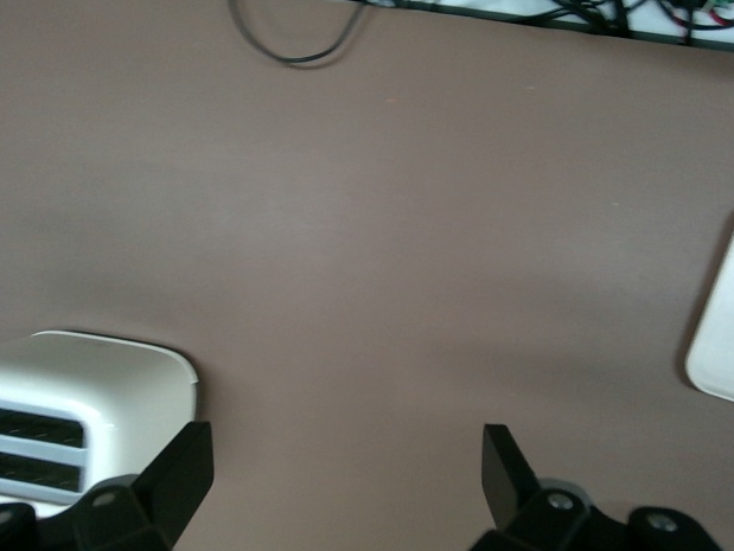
Which one's nearer, the white slotted appliance at (63, 396) or the spot at pixel (332, 461)? Reply in plain English. the white slotted appliance at (63, 396)
Length of the straight line joining the white slotted appliance at (63, 396) and the spot at pixel (182, 64)? Reply in plain English. The distance is about 38.4 centimeters.
Judging from the image, how far is the spot at pixel (662, 76) from the spot at pixel (547, 389)? Reply in plain English. It comes to 37.1 centimeters.
How far away from the viewer does the spot at pixel (182, 64) sit? Reply in plain English. The depth is 54.3 centimeters.
